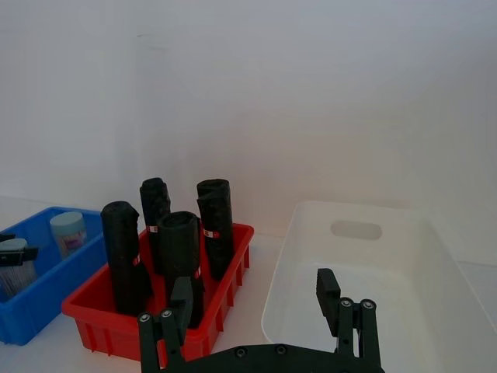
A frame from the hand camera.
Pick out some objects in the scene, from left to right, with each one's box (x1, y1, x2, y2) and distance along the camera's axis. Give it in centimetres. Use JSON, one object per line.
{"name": "blue plastic basket", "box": [0, 207, 106, 345], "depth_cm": 36.9}
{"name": "red plastic basket", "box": [62, 224, 254, 366], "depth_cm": 38.2}
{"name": "white plastic bin", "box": [262, 201, 497, 373], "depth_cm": 38.1}

